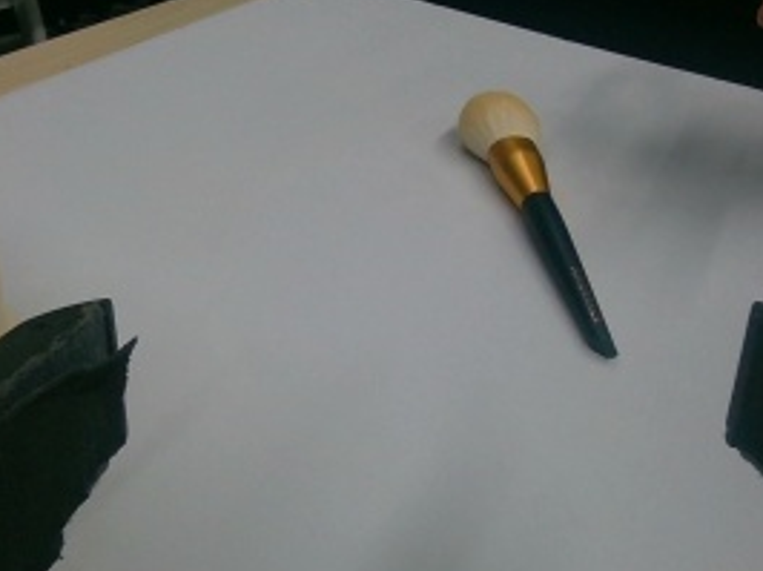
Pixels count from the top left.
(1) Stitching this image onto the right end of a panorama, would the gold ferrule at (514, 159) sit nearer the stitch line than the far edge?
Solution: No
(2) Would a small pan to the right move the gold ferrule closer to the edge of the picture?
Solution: No
